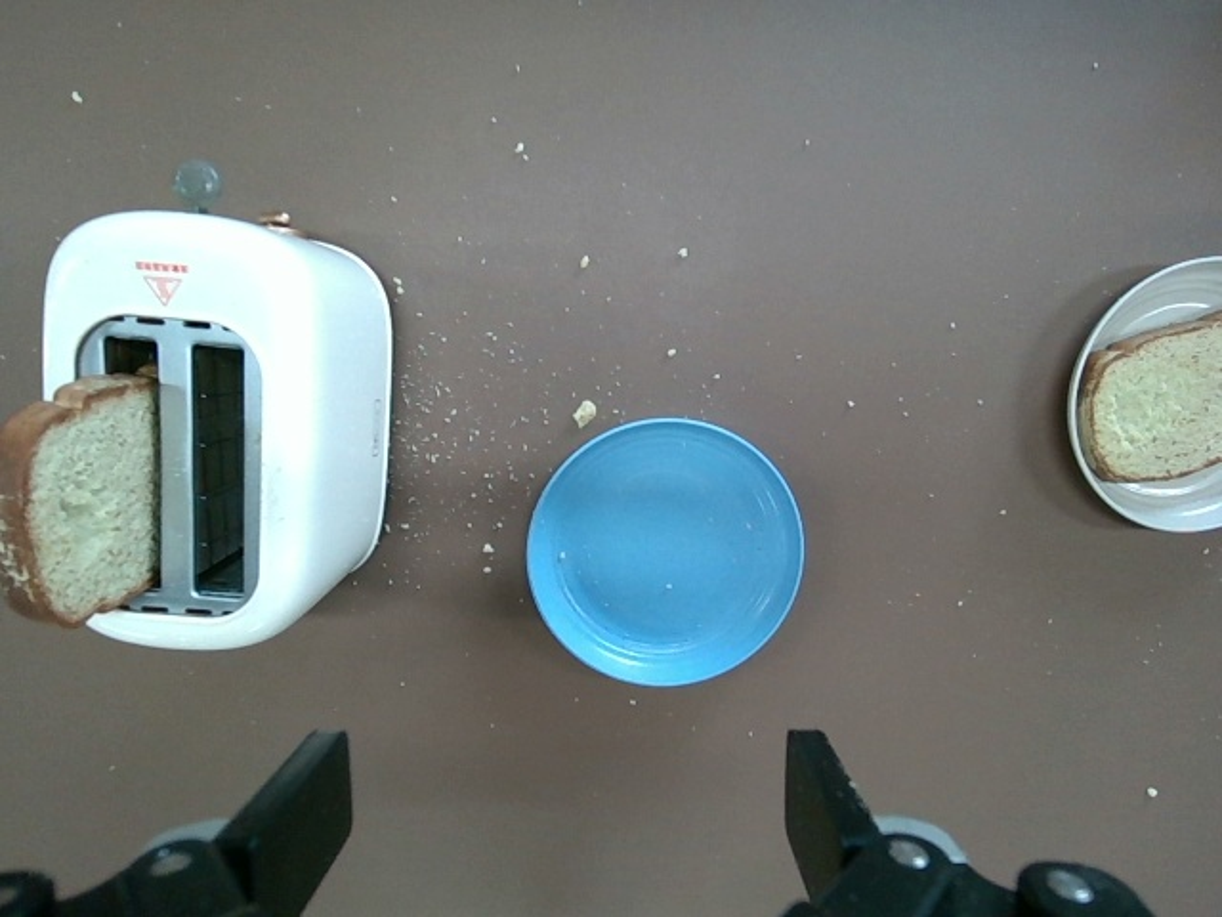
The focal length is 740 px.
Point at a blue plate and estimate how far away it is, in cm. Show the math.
Pixel: (665, 551)
Edges: (526, 553), (804, 553)
Size in the image = 804 - 526 = 278 px
Real size ≈ 20.0 cm
Depth = focal length * real size / size in the image = 740 * 20.0 / 278 = 53.2 cm
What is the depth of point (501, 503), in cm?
53.9
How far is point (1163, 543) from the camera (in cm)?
56.9
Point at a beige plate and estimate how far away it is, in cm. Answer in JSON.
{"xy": [1165, 511], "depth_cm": 55.1}
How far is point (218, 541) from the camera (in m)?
0.401
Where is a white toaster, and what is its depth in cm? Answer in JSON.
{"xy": [287, 383], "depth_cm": 36.1}
